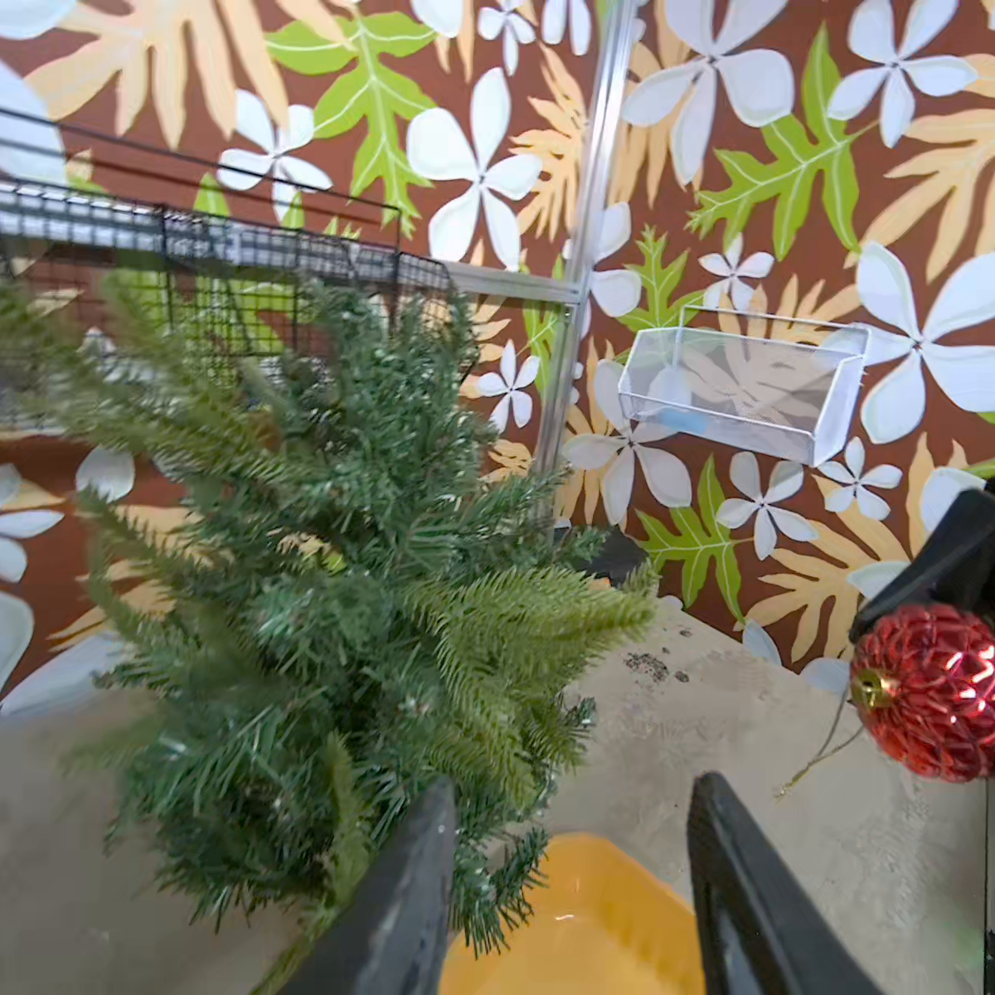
Q1. What do the fingertips have to move, sideways, up/down and forward/back, to reach the yellow tray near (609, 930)? I need it in cm.
A1. Right 2.4 cm, down 35.9 cm and forward 16.4 cm

